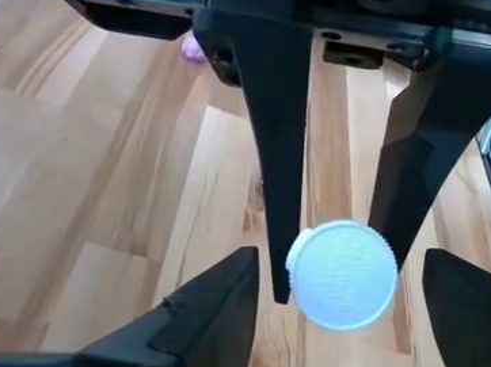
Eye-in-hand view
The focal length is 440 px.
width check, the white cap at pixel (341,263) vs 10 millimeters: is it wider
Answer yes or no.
Yes
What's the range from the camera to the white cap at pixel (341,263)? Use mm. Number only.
102
